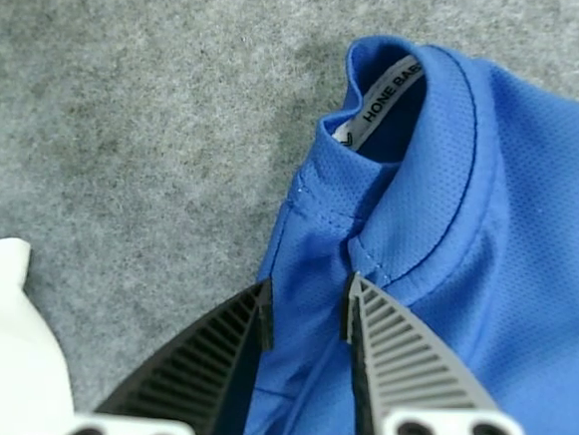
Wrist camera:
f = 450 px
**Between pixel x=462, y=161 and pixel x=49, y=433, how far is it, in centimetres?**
10.8 centimetres

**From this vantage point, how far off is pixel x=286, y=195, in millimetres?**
138 millimetres

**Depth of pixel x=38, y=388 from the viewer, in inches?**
5.5 inches

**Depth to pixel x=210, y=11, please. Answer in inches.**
5.7 inches

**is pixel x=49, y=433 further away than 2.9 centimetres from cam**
yes

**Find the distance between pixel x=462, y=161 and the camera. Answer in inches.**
4.7 inches

